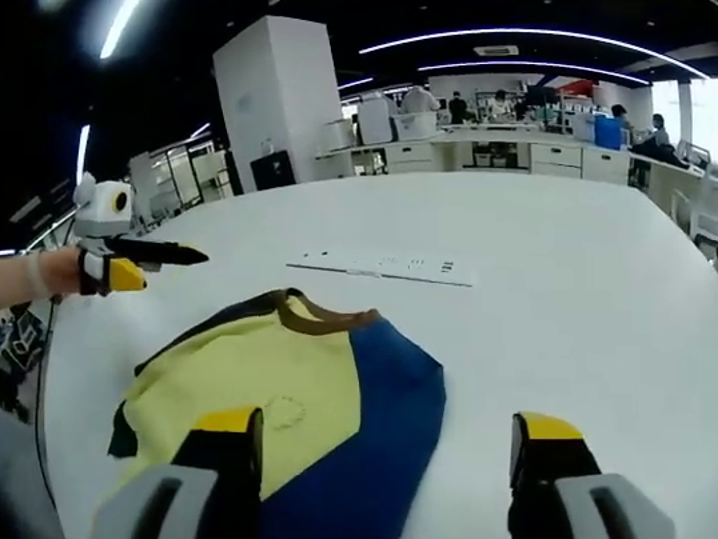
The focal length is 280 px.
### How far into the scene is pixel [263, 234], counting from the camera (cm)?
62.8 cm.

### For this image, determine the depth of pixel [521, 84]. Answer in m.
4.085 m.

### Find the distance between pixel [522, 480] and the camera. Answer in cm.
5.5 cm.

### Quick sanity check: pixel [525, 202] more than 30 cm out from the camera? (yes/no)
Yes.

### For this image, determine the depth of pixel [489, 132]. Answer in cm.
224.7 cm.

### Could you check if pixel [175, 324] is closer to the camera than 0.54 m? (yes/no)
Yes.

